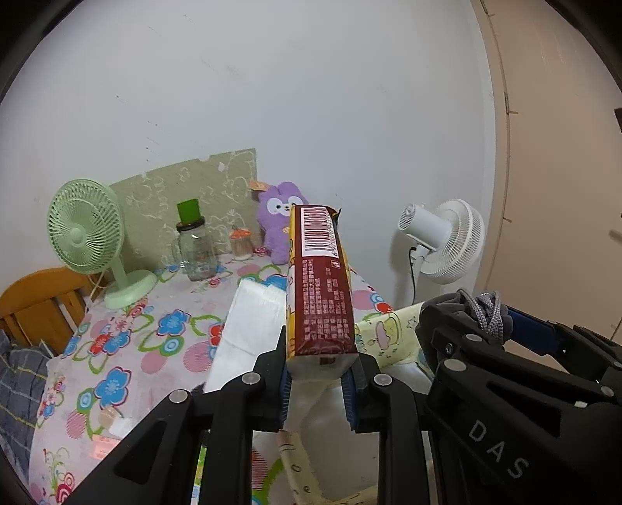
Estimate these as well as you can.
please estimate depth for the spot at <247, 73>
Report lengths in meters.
Roughly 0.453 m.
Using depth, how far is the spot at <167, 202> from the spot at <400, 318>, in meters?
Around 0.627 m.
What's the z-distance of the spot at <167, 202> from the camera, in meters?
I'd estimate 0.547 m.
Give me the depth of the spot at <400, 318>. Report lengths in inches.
The depth is 9.5 in.
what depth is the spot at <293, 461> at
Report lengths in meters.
Looks like 0.115 m.
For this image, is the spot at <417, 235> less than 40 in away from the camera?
yes
